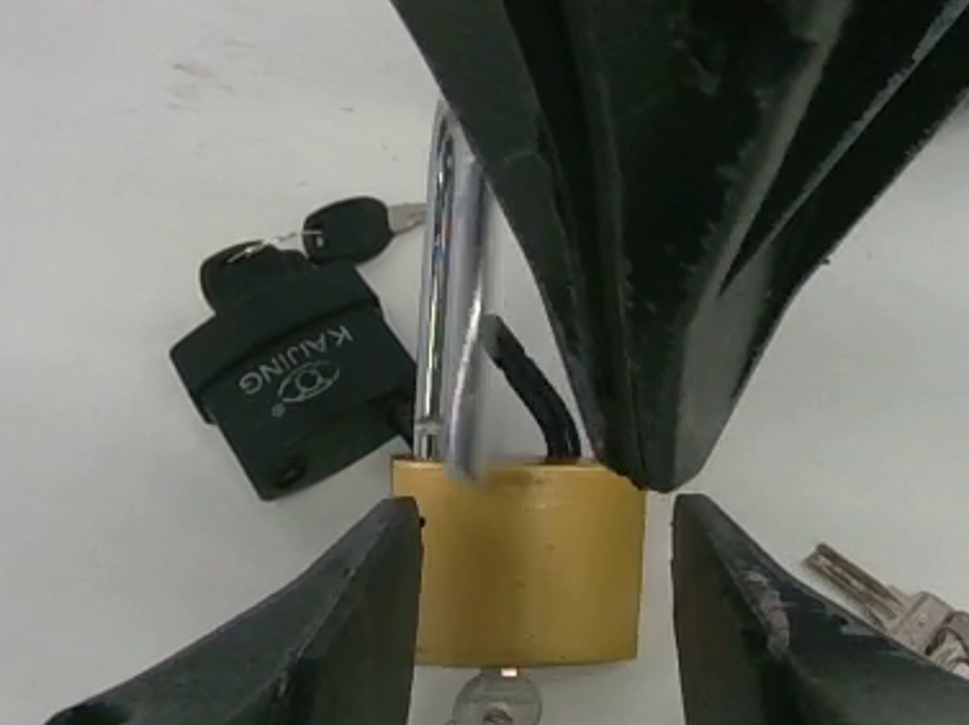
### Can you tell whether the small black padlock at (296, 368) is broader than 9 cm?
no

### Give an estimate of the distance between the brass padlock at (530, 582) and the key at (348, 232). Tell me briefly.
Roughly 14 cm.

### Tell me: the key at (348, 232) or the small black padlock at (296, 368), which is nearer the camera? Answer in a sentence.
Pretty sure it's the small black padlock.

